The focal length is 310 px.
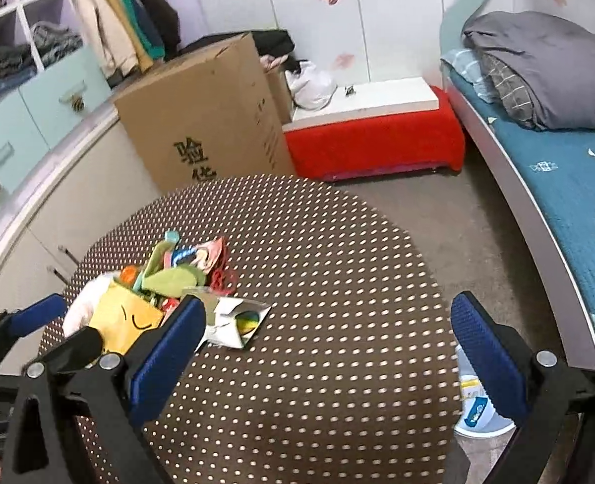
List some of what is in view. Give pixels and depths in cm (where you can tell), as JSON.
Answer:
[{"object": "white bin", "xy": [481, 410]}, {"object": "yellow bag", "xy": [121, 321], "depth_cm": 26.4}, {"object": "torn silver wrapper", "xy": [235, 318], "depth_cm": 25.9}]

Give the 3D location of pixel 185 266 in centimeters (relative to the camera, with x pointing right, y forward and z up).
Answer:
(-12.8, 33.1, -2.9)

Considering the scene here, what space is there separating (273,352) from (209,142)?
0.818 meters

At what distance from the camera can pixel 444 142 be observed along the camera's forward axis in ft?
3.853

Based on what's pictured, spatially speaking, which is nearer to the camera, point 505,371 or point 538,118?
point 505,371

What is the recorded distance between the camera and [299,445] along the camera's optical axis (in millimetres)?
204

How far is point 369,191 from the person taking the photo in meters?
1.405

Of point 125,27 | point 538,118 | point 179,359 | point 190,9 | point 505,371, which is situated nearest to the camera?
point 505,371

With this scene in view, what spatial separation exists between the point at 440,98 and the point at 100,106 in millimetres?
1450

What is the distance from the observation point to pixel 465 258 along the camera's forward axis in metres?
1.026

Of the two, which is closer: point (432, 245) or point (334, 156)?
point (432, 245)

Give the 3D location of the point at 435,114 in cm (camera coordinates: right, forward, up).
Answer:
(56.8, 109.7, 52.4)

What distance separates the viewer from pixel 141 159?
3.295 feet

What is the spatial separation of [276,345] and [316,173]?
119.3cm

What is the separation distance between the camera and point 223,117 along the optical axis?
849 mm

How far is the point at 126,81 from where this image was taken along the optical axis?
992mm

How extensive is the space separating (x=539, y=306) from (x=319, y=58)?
1.443 meters

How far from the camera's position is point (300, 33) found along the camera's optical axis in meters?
1.204
